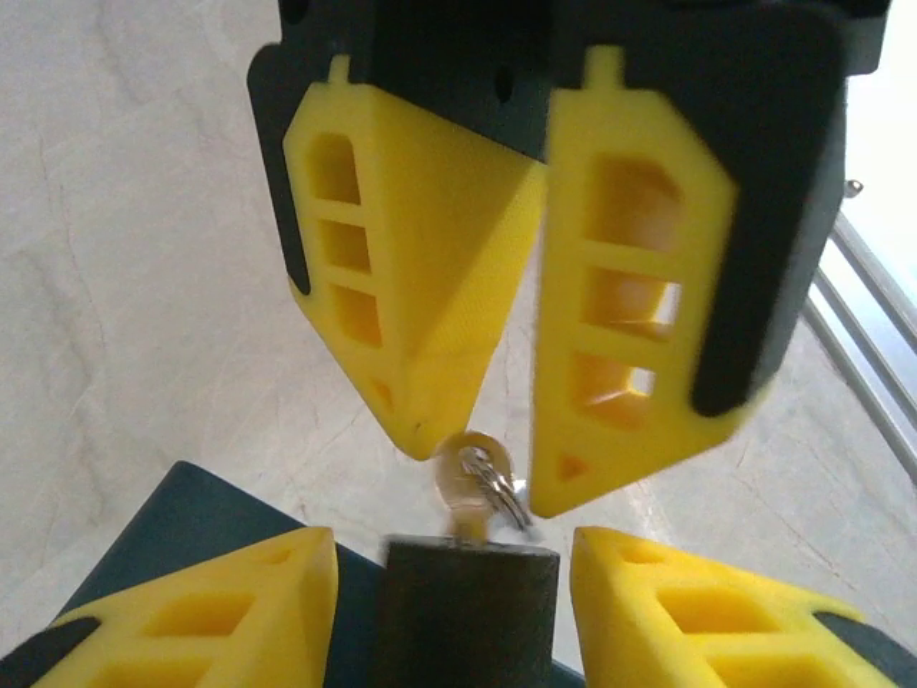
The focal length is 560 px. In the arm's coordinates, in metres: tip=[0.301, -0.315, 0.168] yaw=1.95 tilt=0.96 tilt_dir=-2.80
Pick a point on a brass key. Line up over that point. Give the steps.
Brass key: pixel (466, 488)
Where the gripper would land: (454, 560)
Gap right in the image ≈ 0.003 m
Gap up in the image ≈ 0.012 m
Image right, in the arm's axes = (cos(yaw), sin(yaw)) = (cos(1.95), sin(1.95)) = (-0.370, 0.929)
Image up, in the arm's axes = (-sin(yaw), cos(yaw)) = (-0.929, -0.370)
Move = gap right × image right + gap up × image up = 0.003 × (-0.370, 0.929) + 0.012 × (-0.929, -0.370) = (-0.012, -0.002) m
Target = tip + move = (0.301, -0.315) + (-0.012, -0.002) = (0.289, -0.317) m
Length of the move = √((-0.012)² + (-0.002)²) = 0.012 m
Lined up before moving (within 0.02 m)? 0.012 < 0.02, so yes
